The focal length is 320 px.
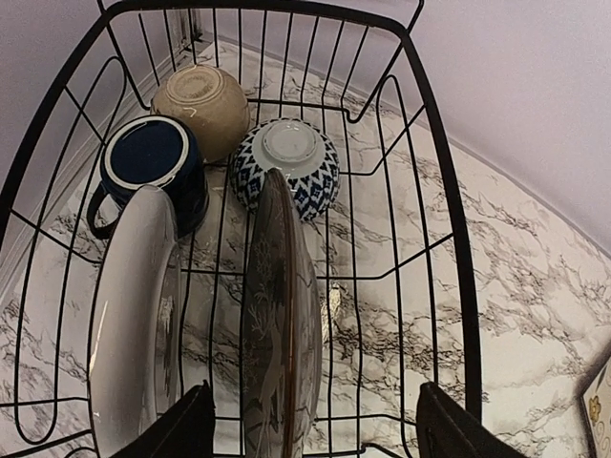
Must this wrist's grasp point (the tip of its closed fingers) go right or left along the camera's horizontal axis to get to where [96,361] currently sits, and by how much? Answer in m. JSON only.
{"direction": "left", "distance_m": 0.081}

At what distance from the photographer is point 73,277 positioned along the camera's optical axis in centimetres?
27.8

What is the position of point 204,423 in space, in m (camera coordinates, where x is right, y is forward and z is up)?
(-0.033, 0.084, -0.058)

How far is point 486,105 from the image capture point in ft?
1.222

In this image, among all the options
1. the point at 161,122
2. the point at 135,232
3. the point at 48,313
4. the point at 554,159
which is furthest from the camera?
the point at 554,159

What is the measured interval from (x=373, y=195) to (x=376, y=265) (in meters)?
0.086

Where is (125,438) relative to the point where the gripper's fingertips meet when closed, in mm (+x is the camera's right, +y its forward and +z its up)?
(-73, 0, -25)

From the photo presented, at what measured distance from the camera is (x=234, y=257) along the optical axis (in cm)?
31.8

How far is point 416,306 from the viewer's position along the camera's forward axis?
0.333 meters

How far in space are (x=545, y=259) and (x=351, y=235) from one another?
1.022 ft

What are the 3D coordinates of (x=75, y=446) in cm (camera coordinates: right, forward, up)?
(-23.7, 21.5, -21.2)

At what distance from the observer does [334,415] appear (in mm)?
278

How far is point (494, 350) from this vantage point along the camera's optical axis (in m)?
0.329

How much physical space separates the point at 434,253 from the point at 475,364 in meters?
0.210

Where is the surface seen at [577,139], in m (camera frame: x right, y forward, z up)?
(0.371, 0.331, 0.134)

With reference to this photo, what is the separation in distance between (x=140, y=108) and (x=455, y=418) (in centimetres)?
45.3

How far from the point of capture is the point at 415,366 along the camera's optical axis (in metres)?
0.308

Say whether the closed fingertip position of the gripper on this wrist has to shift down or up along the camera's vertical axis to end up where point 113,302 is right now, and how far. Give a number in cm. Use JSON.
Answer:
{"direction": "up", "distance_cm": 2.7}

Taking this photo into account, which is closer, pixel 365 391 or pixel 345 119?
pixel 365 391

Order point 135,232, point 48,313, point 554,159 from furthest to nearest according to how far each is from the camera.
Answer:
point 554,159
point 48,313
point 135,232

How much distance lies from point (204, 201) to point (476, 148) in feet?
1.301

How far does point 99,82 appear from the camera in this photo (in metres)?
0.329

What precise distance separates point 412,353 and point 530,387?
0.190 m

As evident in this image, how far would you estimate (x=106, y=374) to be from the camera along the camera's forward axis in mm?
96

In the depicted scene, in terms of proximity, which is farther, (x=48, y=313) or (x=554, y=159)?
(x=554, y=159)

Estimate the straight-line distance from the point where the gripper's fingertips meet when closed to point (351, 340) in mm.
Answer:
225
